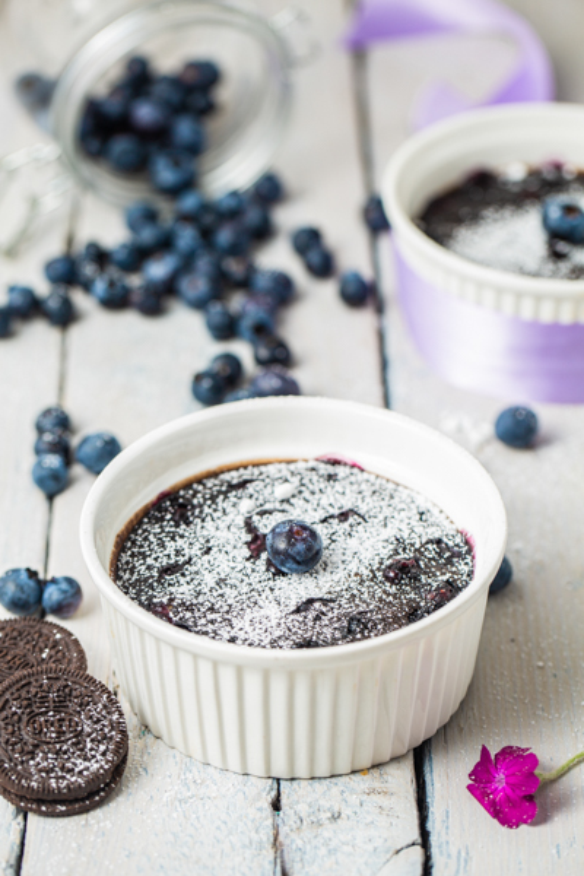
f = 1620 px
how far between the blueberry dessert near column 292, row 555 and the pink flower near column 507, row 784
I need it in metres.

0.097 m

how far between the ramekin with fluted sides near column 311, row 681 and the white ramekin rim near column 267, row 653
I need it in metres.

0.017 m

how far between the spot at column 517, row 716 and the spot at column 295, row 559
I need it in metres.

0.093 m

how far between the spot at column 86, row 632 and the spot at column 342, row 291
I need it in metres.

0.244 m

What's the distance to the blueberry dessert near column 292, row 555 from the camera position (metres)?

0.508 m

1 m — is the pink flower near column 507, row 784 closer than that to the camera? Yes or no?

Yes

Is the white ramekin rim near column 267, row 653 more distant from the camera than 0.28 m? Yes or no?

Yes

Give me the depth of the spot at column 86, row 632. I need it in metres.

0.568 m

